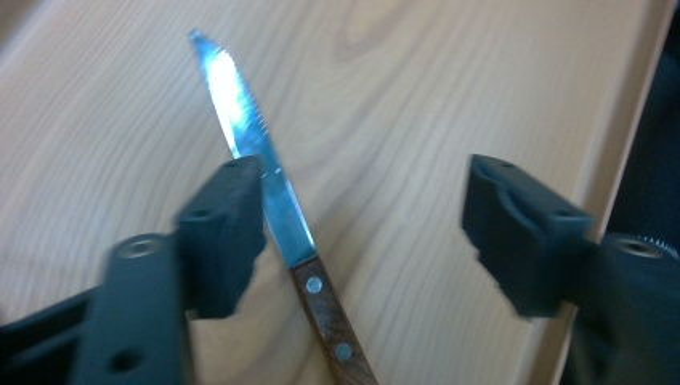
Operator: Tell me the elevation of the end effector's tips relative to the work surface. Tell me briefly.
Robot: The tool tip's height over the work surface is 40 mm.
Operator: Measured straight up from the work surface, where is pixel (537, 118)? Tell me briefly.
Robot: Pixel (537, 118) is 0 mm above the work surface.
